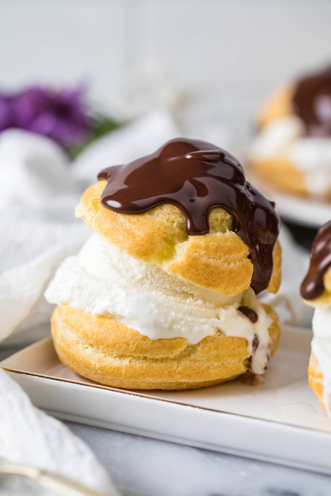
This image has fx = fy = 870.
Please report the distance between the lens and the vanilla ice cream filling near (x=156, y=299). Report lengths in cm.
Close to 27.7 centimetres.
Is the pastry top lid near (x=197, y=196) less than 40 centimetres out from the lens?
yes
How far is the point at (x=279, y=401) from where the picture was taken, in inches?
Approximately 11.0 inches.
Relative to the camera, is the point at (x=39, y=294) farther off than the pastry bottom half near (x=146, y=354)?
yes
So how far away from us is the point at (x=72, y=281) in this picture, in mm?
Somewhere near 289 millimetres.
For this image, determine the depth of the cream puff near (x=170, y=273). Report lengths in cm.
Its depth is about 27.5 centimetres.
